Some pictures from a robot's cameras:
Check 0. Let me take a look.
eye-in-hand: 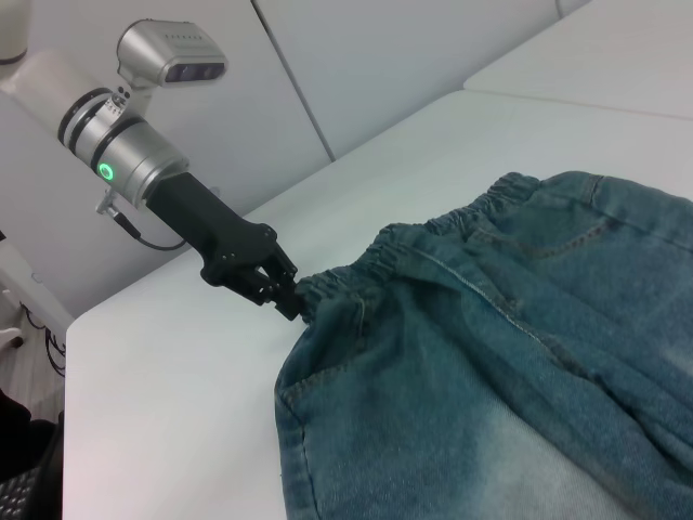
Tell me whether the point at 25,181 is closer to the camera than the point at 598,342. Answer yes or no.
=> No.
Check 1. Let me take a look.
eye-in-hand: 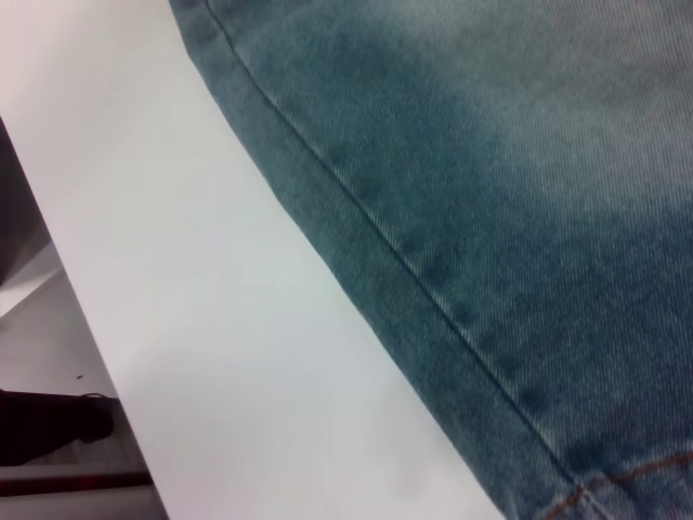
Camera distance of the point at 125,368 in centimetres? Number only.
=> 29.6
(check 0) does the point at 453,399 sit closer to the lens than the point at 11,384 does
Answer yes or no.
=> Yes.
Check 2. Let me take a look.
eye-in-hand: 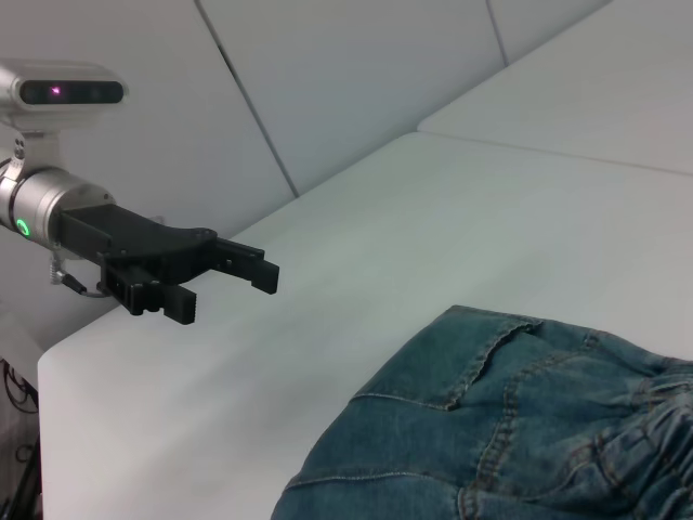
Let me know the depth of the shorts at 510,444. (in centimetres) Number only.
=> 38.4
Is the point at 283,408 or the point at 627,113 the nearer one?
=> point at 283,408
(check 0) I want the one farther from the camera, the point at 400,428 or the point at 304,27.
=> point at 304,27
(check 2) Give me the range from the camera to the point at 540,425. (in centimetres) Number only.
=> 38.4
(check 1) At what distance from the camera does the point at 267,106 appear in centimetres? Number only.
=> 28.2
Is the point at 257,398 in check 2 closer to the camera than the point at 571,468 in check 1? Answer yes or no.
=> No.
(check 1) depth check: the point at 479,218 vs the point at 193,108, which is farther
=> point at 193,108
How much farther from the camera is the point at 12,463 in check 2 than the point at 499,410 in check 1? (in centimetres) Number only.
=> 176.5
